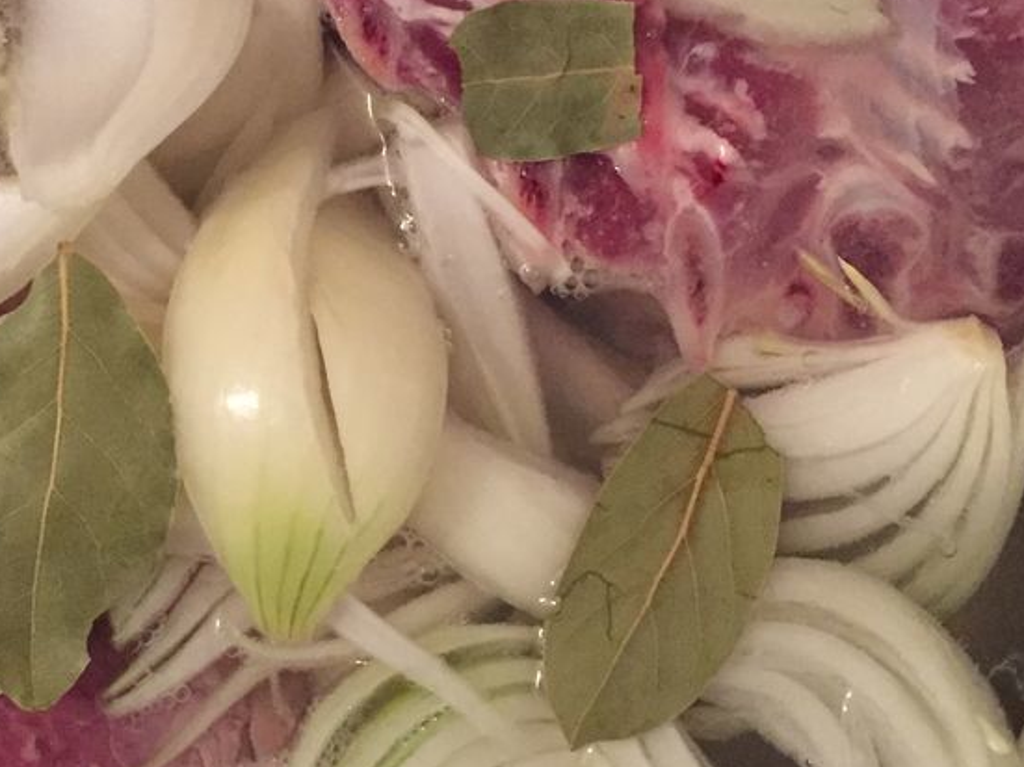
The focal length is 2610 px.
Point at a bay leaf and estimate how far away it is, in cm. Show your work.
Pixel: (52, 481)
Endpoints: (15, 701), (86, 262)
Size in the image = √((86 − 15)² + (701 − 262)²) = 445 px
True size ≈ 6.0 cm
Depth = focal length × true size / size in the image = 2610 × 6.0 / 445 = 35.2 cm
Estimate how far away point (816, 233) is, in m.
0.371
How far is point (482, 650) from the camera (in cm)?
37.4
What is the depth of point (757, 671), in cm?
37.8
